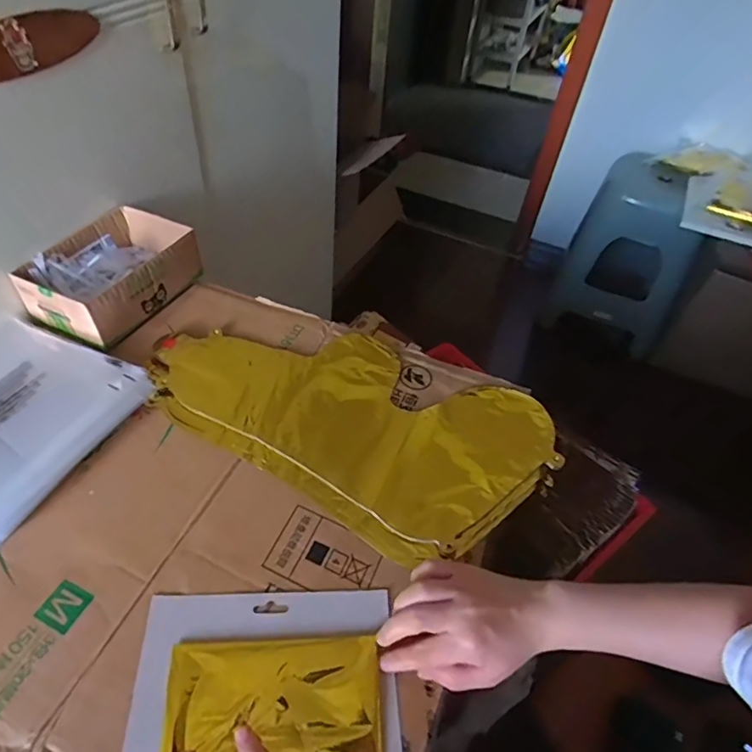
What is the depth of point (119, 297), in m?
0.61
